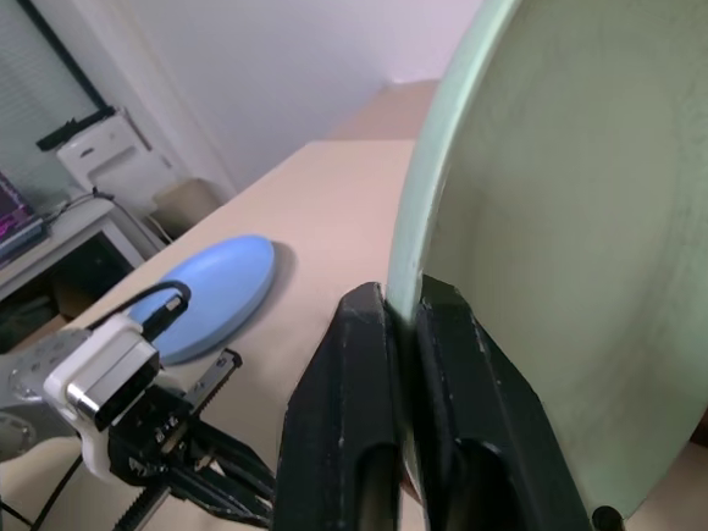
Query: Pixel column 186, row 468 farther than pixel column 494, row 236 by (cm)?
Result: 13.5 centimeters
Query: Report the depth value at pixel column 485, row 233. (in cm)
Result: 11.3 centimeters
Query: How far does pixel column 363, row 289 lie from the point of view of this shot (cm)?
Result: 8.2 centimeters
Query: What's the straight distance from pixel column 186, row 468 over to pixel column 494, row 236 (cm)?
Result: 21.4 centimeters
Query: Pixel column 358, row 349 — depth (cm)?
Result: 6.9 centimeters
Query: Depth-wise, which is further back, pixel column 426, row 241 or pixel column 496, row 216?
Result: Pixel column 496, row 216
